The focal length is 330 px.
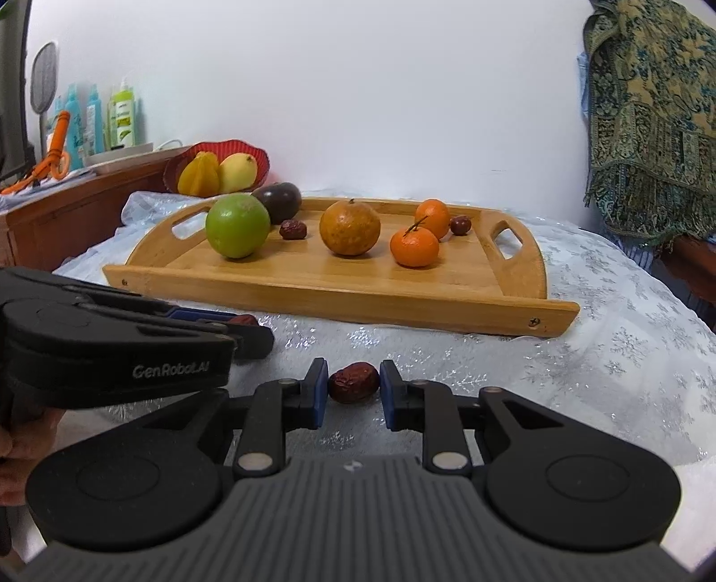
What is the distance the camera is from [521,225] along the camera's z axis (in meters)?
0.288

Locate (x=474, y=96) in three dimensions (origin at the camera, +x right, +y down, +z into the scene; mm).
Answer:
(252, -401, 590)

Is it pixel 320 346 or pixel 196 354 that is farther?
pixel 320 346

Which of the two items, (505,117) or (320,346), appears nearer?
(320,346)

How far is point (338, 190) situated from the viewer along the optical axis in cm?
72.1

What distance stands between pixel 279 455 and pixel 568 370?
0.615ft

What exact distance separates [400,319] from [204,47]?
32.88 inches

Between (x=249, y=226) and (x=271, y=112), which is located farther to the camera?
(x=271, y=112)

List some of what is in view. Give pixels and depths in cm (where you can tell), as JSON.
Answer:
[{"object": "dark purple fruit", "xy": [279, 200], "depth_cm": 37.2}, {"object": "wooden cabinet", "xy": [66, 215]}, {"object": "red bowl", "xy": [250, 149]}, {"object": "wooden tray", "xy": [341, 295], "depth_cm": 20.7}, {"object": "green fruit", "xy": [237, 225], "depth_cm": 26.7}, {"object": "brown-orange fruit", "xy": [349, 227], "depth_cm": 27.4}]

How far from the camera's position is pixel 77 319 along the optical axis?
0.079m

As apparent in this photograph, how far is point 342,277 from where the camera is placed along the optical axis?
263 millimetres

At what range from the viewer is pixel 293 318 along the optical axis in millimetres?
221

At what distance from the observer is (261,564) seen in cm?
3.2

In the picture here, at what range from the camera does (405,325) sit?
21.0cm

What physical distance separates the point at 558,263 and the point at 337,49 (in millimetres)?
616

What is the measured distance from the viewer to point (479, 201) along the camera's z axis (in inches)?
27.18

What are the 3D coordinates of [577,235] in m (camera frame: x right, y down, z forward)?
(0.365, -0.084, 0.454)
